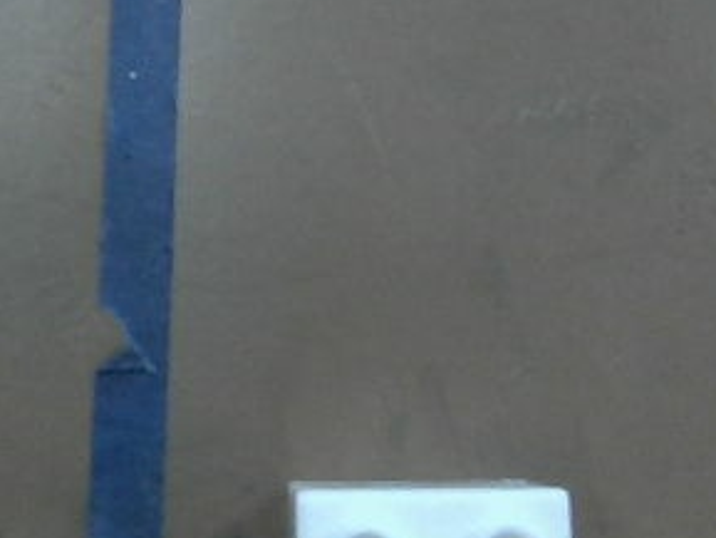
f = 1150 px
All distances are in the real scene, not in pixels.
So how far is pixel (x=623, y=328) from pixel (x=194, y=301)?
58 mm
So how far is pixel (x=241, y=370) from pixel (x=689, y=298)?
62 mm
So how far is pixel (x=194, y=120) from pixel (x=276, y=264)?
23 mm
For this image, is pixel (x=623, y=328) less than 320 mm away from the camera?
Yes
